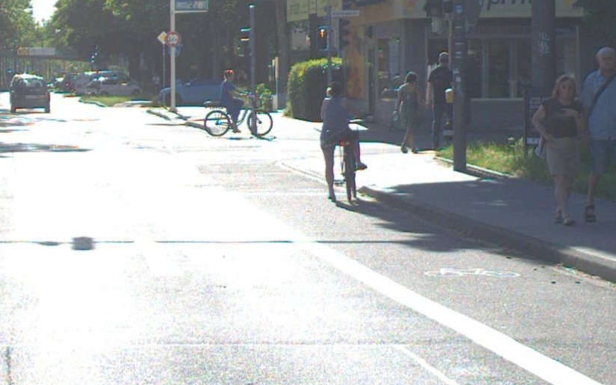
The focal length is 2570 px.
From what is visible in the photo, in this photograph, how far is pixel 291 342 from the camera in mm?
15164

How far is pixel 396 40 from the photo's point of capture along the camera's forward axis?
7472 centimetres

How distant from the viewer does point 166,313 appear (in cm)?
1664

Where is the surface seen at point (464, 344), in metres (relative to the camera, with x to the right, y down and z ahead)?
(0.90, 0.88, 14.93)

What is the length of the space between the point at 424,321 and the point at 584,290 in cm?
330

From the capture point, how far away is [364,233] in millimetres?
26593

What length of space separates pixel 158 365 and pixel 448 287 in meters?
5.91

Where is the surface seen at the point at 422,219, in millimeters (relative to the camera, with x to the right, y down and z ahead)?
(1272, 301, 28673)

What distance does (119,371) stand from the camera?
1327 centimetres

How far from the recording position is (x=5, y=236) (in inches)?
977

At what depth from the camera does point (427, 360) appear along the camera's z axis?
14.0 meters

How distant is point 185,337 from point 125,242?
9.08 m

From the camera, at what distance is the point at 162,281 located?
19500mm

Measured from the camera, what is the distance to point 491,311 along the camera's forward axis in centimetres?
1714

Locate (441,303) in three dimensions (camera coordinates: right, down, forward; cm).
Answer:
(92, 76, 1780)

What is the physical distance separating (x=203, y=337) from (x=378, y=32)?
6259 centimetres
